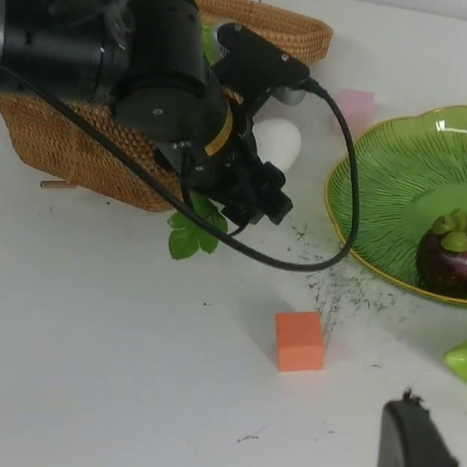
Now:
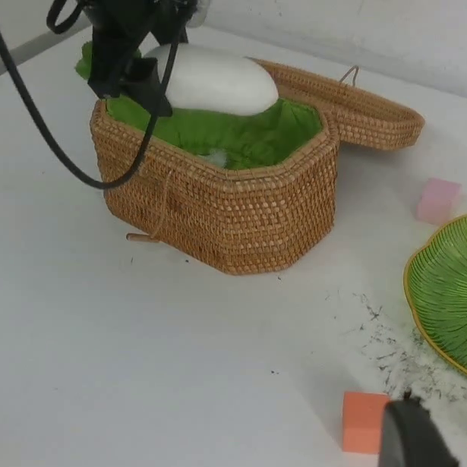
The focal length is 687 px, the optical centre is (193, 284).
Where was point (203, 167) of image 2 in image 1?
hidden
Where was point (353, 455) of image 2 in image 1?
[290, 373]
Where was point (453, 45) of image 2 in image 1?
out of view
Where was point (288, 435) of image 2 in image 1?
[226, 364]
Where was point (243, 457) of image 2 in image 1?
[183, 392]
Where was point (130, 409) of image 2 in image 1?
[65, 360]
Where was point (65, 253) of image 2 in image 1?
out of view
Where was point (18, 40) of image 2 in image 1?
out of view
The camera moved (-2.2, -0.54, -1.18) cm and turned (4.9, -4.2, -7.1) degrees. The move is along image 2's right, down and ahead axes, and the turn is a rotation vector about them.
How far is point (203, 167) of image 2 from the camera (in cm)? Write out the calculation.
Same point in image 1: hidden, so can't triangulate
Depth ≈ 65.3 cm
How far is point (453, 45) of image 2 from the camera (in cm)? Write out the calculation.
Same point in image 1: out of view, so can't triangulate
Depth ≈ 90.4 cm
